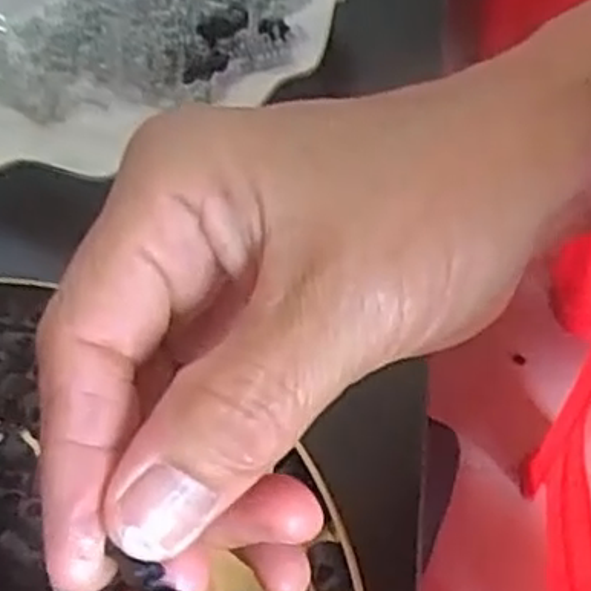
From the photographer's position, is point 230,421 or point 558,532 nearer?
point 230,421

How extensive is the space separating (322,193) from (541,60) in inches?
2.78

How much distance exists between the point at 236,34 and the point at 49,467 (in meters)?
0.262

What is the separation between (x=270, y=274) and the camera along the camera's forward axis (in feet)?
0.599

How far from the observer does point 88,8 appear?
0.435m

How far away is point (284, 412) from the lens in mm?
172

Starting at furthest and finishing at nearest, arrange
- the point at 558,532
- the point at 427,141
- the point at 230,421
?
1. the point at 558,532
2. the point at 427,141
3. the point at 230,421

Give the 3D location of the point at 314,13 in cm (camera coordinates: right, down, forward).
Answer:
(0.9, -11.0, 39.5)

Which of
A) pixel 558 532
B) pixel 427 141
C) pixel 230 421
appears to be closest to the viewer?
pixel 230 421

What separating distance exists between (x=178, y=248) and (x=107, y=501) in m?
0.050

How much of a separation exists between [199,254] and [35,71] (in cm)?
26.0

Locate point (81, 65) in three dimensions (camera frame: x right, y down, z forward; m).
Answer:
(-0.087, -0.093, 0.415)

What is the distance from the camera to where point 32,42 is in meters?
0.430

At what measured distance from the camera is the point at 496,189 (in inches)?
7.69

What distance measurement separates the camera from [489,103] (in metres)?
0.202

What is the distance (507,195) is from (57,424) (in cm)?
10.0

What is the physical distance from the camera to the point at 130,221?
18.7 cm

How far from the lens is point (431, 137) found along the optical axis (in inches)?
7.51

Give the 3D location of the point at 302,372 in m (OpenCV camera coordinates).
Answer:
(0.001, 0.014, 0.173)

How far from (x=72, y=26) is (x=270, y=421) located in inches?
12.05

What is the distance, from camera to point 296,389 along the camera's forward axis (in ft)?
0.567

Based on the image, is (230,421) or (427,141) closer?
(230,421)
